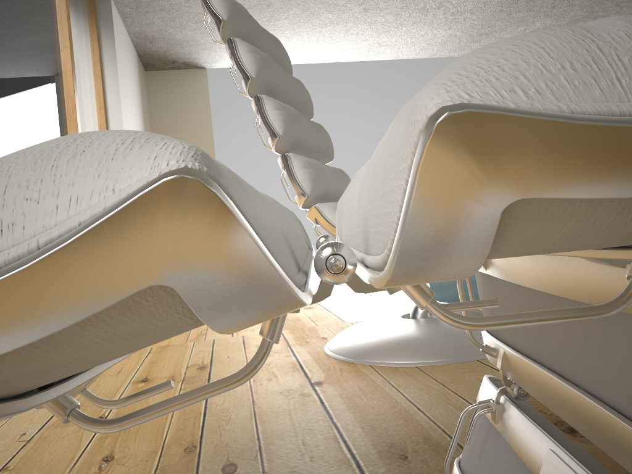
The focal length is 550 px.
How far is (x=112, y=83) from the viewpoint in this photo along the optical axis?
458cm

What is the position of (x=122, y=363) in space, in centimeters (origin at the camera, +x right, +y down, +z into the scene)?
(-56, 41, 158)

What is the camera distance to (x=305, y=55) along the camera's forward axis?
6674 mm

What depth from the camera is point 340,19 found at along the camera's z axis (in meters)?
5.63

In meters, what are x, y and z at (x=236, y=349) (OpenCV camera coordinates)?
(-0.24, 0.38, 1.62)

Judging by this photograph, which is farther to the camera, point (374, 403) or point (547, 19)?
point (547, 19)

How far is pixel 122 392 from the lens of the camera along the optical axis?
4.13 feet

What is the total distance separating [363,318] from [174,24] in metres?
4.37

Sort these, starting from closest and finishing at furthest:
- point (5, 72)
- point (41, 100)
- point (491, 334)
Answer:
point (491, 334)
point (5, 72)
point (41, 100)

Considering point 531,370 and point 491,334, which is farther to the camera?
point 491,334

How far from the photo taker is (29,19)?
2839mm

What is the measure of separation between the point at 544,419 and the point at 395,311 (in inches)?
58.6

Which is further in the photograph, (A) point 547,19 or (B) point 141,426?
(A) point 547,19

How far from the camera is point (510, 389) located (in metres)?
0.53

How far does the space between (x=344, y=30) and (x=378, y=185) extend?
612 cm

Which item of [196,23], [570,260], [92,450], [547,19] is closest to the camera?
[570,260]

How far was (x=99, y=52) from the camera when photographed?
456 cm

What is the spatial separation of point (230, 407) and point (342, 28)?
5409 millimetres

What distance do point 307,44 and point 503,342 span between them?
6147mm

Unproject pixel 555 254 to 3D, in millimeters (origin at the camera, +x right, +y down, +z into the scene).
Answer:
(124, 18, 283)

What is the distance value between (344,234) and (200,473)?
1.64ft

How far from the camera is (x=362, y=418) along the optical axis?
3.08 ft

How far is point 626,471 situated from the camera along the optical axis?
67 cm
